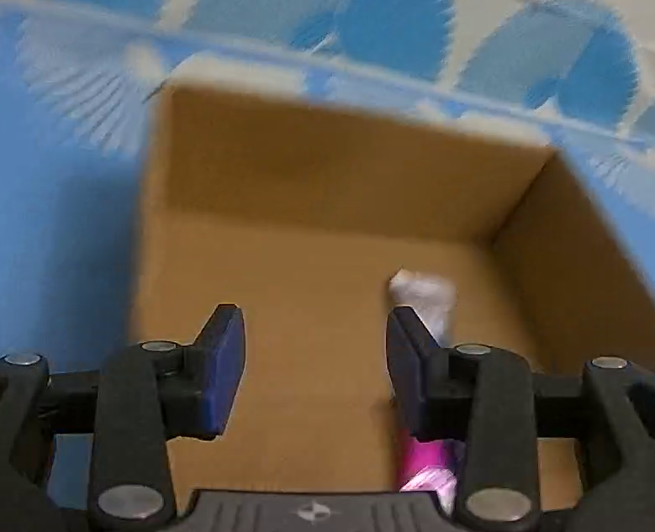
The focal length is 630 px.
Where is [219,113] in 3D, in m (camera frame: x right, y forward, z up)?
(-0.062, 0.341, 0.086)

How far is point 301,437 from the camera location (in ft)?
1.07

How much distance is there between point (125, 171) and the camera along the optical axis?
0.45 m

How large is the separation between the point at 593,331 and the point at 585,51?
440 mm

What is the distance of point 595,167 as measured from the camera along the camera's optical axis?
68.5 cm

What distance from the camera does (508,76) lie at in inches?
26.25

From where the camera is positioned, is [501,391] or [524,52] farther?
[524,52]

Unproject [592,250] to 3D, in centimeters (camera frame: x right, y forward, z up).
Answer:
(17.4, 38.5, 0.6)

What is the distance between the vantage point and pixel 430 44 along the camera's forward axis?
0.62 meters

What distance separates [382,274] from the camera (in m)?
0.43

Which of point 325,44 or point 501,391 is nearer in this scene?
point 501,391

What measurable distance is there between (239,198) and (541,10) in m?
0.44

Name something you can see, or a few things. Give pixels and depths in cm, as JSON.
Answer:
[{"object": "blue cloth", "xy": [0, 214], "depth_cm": 38.3}, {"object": "open cardboard box", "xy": [336, 189], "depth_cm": 40.7}, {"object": "pink snack packet", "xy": [426, 458], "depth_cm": 33.4}]

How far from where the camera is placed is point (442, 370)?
0.11 metres

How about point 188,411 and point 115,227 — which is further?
point 115,227

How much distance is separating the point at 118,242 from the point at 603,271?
32.0cm

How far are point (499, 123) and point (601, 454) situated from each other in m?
0.63

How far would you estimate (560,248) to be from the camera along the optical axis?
413 mm
